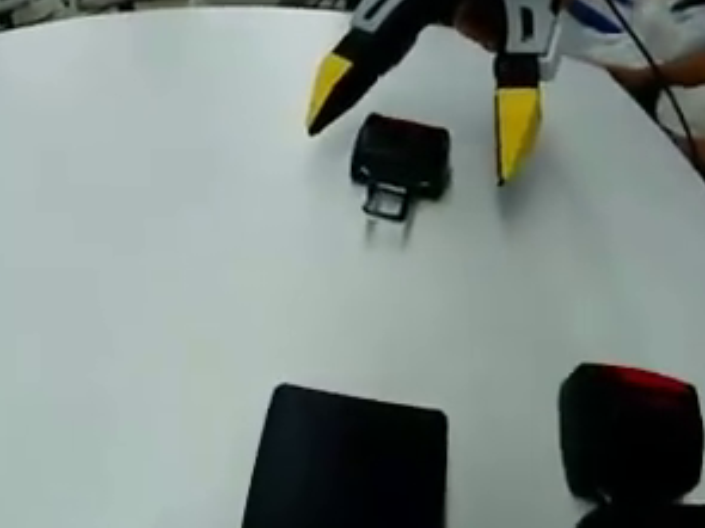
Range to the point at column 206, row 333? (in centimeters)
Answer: 18.5 cm
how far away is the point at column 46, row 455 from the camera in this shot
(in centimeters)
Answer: 13.7 cm
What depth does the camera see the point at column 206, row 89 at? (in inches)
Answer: 14.5 in
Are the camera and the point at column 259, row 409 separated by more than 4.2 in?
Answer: yep
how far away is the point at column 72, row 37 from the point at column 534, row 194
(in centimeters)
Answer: 55.1 cm
